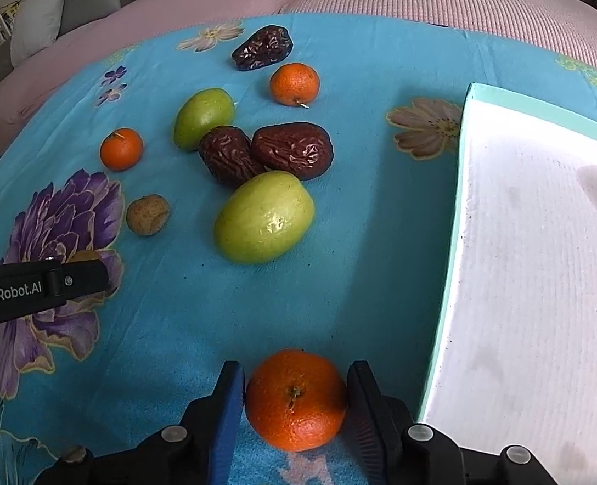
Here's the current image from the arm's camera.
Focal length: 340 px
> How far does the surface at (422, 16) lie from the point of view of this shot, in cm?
33.8 cm
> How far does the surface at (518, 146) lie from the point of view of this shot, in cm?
17.8 cm
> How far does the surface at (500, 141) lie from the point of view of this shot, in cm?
18.3 cm
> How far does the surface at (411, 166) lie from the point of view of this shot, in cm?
18.5 cm
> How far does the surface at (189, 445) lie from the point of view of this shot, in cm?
6.7 cm
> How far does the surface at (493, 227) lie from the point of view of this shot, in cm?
15.2 cm
